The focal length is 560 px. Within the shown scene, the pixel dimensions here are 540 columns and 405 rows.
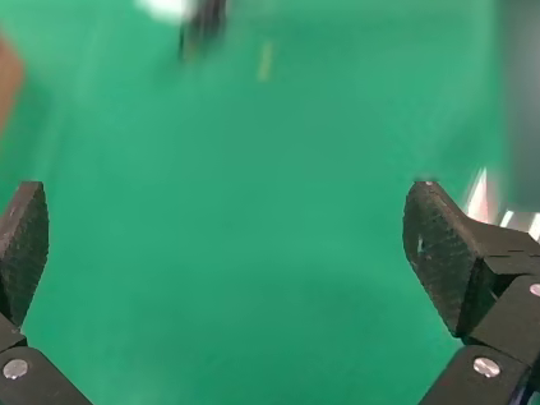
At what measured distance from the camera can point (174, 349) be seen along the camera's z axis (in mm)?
369

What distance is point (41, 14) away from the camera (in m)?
0.512

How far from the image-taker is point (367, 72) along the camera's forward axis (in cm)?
45.8

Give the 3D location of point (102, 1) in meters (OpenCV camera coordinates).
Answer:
(-0.163, -0.196, 0.515)

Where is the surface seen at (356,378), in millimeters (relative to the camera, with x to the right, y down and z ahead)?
(51, 108, 359)

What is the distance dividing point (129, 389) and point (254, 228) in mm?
138

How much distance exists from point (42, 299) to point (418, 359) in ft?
0.840

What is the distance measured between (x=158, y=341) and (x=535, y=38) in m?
0.372

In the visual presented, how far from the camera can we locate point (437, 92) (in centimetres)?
44.6

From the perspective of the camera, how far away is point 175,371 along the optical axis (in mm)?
364

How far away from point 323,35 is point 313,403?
0.293 meters

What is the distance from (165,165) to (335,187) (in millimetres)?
131

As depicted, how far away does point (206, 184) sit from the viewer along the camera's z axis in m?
0.421

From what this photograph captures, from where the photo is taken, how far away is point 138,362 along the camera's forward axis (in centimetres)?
36.7

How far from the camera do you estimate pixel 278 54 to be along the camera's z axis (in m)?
0.471

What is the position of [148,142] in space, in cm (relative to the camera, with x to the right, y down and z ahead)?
(-9.9, -4.8, 44.0)

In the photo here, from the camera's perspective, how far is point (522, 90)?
444mm

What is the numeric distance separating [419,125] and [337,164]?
69 mm
